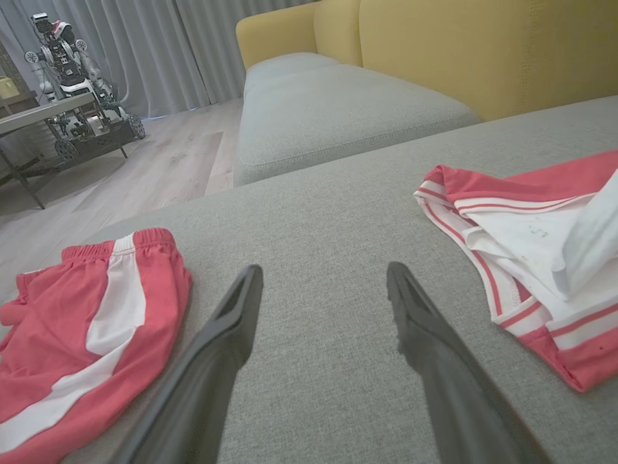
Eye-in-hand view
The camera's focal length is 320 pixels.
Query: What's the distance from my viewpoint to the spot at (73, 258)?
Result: 27.3cm
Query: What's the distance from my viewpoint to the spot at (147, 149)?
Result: 239.3cm
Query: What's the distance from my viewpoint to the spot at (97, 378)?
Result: 21.0cm
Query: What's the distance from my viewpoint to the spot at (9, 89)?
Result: 230.8cm
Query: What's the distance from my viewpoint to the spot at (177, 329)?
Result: 24.1cm
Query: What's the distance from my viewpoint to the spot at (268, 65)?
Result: 210.0cm
